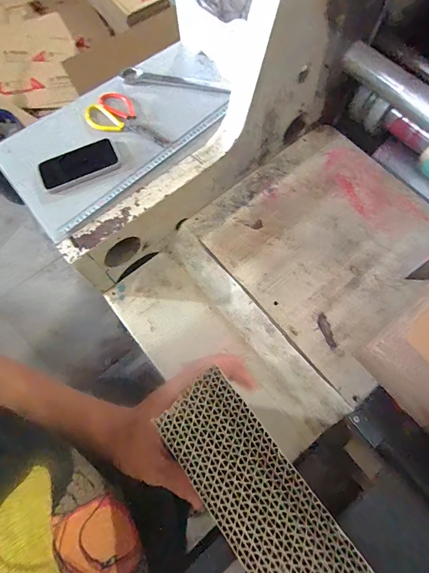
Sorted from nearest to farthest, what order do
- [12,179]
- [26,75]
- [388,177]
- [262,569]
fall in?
1. [262,569]
2. [12,179]
3. [388,177]
4. [26,75]

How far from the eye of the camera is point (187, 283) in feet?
2.657

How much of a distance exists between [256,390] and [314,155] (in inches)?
22.51

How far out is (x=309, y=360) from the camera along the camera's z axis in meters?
0.692

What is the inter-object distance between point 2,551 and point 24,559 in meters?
0.018

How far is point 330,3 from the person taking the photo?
55.2cm

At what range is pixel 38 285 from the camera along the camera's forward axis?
5.471ft

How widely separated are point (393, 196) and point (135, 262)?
62.3 centimetres

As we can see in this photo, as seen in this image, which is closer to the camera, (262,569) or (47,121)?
(262,569)

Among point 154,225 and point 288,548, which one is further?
point 154,225

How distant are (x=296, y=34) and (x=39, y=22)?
2127 millimetres

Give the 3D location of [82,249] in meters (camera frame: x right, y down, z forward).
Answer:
(-0.244, -0.069, 0.649)

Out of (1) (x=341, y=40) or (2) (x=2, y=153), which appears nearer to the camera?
(1) (x=341, y=40)

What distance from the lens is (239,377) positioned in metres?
0.757

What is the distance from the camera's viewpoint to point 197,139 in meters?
0.726

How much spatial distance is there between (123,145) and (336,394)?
26.00 inches

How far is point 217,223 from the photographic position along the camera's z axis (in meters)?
0.790

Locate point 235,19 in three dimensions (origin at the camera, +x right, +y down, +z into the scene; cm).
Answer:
(4.5, -56.6, 70.7)

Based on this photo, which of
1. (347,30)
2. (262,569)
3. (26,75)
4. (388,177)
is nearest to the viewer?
(262,569)

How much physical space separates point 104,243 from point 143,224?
0.083 metres

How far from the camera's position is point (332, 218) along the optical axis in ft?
2.584

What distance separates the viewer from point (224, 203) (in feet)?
2.649

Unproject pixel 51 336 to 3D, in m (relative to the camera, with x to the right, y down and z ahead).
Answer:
(-0.710, 0.217, 1.555)
